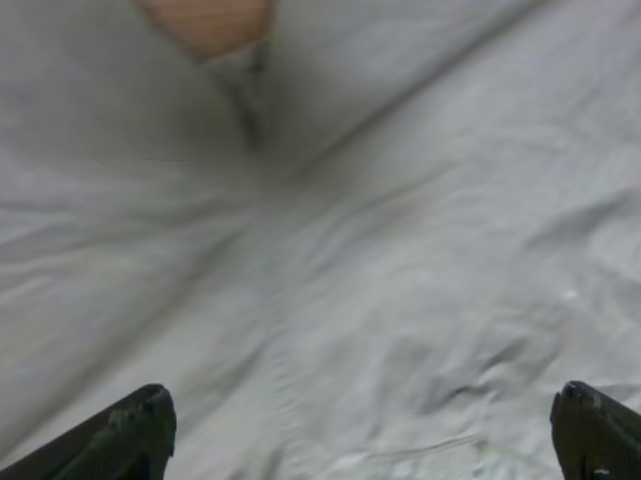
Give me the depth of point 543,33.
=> 0.333 m
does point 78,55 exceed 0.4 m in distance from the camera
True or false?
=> false
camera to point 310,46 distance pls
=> 0.314 m
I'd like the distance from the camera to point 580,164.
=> 0.321 m
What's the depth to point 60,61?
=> 0.298 m
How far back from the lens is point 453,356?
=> 0.294 m
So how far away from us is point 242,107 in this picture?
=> 0.305 m
